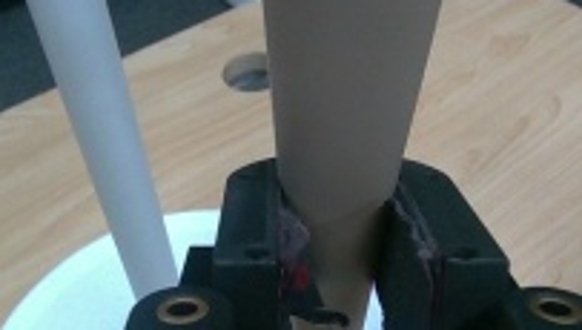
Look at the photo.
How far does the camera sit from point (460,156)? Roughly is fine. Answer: About 41 cm from the camera.
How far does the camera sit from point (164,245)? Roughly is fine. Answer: About 23 cm from the camera.
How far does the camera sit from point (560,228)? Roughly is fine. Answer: About 36 cm from the camera.
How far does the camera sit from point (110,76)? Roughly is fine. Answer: About 18 cm from the camera.
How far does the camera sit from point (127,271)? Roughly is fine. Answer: About 23 cm from the camera.
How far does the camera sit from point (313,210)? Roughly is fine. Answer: About 9 cm from the camera.
